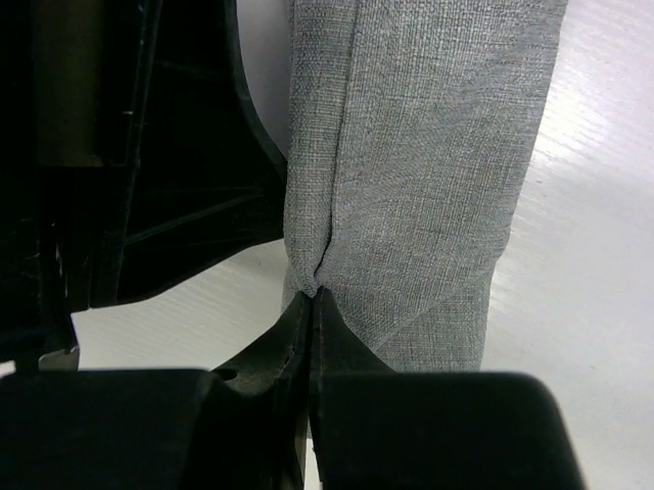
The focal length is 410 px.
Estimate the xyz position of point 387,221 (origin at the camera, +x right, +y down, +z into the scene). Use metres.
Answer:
(0.020, -0.009, 0.140)

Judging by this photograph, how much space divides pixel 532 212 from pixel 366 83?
8.8 cm

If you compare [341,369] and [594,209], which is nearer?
[341,369]

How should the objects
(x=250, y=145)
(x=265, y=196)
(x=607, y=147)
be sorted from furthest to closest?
(x=607, y=147)
(x=265, y=196)
(x=250, y=145)

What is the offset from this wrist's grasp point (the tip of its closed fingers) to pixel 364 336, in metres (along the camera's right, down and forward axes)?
(0.019, 0.015, 0.007)

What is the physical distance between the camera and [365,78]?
0.382 ft

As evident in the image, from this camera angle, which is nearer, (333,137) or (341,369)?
(341,369)

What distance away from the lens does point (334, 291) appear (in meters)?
0.15

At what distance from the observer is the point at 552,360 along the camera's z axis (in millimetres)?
180

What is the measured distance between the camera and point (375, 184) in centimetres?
13.3

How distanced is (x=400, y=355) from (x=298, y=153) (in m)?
0.09

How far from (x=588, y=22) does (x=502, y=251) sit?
0.270 feet

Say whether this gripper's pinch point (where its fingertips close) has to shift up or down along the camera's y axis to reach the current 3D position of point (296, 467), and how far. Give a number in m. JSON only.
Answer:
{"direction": "down", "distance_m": 0.021}

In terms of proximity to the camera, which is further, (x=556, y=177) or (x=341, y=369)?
(x=556, y=177)

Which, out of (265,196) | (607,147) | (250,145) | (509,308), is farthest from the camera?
(509,308)

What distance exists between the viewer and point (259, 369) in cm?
7.8

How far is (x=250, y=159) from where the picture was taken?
11.0 cm

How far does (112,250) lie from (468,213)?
4.30 inches

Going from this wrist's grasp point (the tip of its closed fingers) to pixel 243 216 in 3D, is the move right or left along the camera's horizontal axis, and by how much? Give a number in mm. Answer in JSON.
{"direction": "left", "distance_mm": 22}

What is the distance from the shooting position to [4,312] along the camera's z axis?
6.9 centimetres

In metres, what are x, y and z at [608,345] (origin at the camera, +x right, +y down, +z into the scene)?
(0.123, 0.043, 0.176)

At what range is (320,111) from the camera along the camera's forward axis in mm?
120

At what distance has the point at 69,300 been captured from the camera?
8.7 centimetres

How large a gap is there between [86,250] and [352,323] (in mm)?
98

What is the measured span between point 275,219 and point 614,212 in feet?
0.43

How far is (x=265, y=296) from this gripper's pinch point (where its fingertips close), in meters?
0.04

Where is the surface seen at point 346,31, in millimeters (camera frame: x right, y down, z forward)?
(5, -62, 114)
